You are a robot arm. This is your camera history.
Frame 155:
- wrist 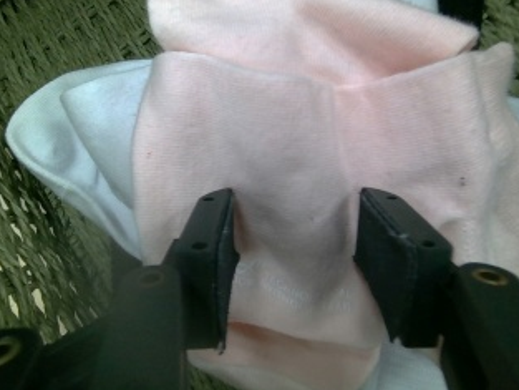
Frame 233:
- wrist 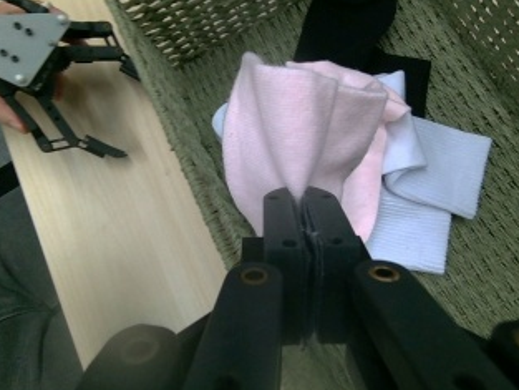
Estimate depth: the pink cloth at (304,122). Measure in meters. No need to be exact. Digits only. 0.10
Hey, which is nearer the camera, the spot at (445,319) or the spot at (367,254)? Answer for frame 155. spot at (445,319)
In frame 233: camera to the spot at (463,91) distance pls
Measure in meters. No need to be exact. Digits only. 0.30
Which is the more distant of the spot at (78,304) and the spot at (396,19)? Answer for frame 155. spot at (78,304)
